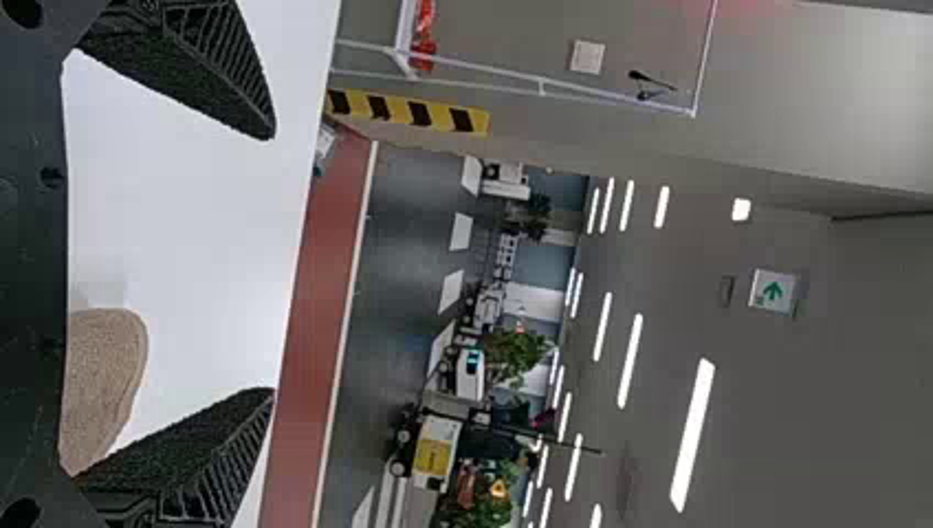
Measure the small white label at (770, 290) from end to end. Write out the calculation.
Actual size ≈ 22.1 cm
Edge pixels: (754, 287), (793, 295)
Size in pixels = √((793 - 754)² + (295 - 287)²) = 40 px
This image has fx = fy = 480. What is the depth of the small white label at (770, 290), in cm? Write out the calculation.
Distance from the camera = focal length · actual size / size in pixels = 480 · 22.1 / 40 = 265.2 cm
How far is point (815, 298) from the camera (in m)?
2.653
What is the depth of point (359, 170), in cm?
294.9
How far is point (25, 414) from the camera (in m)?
0.097
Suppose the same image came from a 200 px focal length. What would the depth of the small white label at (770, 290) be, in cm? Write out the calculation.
Distance from the camera = focal length · actual size / size in pixels = 200 · 22.1 / 40 = 110.5 cm
